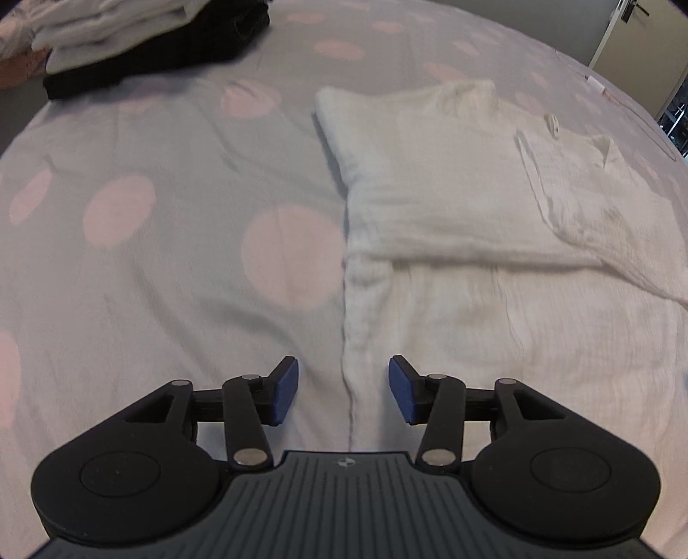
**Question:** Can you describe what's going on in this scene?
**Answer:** A black two-fingered gripper is positioned over a cloth-covered surface where a white garment is laid out, partly folded. A stack of folded clothes sits at the upper left, and part of a door can be seen at the upper right.

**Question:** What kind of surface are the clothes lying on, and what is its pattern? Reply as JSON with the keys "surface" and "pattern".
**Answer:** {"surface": "fabric-covered surface, likely a bed", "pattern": "pink dots on grey"}

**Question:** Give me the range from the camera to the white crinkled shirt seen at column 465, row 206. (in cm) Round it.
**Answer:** About 21 cm

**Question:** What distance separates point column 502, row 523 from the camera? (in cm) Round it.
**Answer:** About 4 cm

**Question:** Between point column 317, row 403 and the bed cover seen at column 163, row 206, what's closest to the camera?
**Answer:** Point column 317, row 403

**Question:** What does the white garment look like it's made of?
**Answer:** It looks like a soft, lightly crinkled woven fabric, possibly cotton or linen.

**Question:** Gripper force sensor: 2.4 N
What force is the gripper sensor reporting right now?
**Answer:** The gripper force sensor is reporting 2.4 N.

